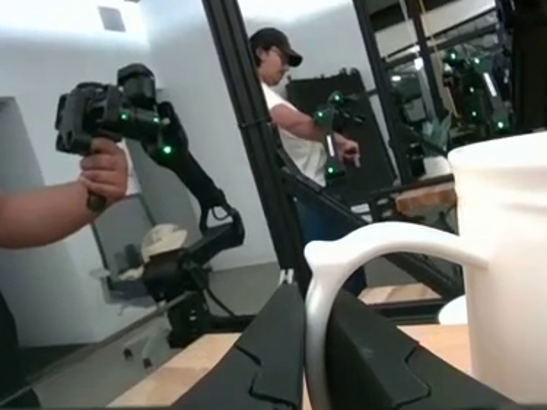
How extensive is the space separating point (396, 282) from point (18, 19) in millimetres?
4579

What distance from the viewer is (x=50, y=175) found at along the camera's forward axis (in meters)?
4.15

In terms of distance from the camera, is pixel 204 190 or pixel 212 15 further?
pixel 204 190

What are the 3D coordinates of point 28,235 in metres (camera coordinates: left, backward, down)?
(0.418, -0.812, 0.053)

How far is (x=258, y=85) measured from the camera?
61.7 centimetres

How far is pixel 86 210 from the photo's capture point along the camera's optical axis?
814 millimetres

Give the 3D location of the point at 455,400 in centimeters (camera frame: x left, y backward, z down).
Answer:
(-2.3, -6.0, 2.5)

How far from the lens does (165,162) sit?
35.85 inches

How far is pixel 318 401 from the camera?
93mm

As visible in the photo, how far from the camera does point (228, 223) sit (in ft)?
3.41

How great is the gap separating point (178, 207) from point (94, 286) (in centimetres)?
92.2

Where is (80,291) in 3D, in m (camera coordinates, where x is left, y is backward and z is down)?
(1.540, -3.796, 0.690)

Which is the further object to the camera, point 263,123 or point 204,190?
point 204,190

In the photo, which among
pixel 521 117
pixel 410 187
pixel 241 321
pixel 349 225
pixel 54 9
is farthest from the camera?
pixel 54 9

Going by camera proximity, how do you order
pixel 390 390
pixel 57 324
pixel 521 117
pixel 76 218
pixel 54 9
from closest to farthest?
pixel 390 390 → pixel 521 117 → pixel 76 218 → pixel 57 324 → pixel 54 9

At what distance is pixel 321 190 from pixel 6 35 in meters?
4.46

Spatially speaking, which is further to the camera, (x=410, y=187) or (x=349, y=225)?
(x=410, y=187)

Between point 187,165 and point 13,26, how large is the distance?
13.581 ft

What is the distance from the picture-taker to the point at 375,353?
0.07 metres

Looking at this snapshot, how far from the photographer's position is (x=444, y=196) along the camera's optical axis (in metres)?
1.52

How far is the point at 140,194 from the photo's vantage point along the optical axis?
4.14 m

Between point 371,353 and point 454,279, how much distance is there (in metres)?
0.54

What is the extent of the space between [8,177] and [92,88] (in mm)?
3907
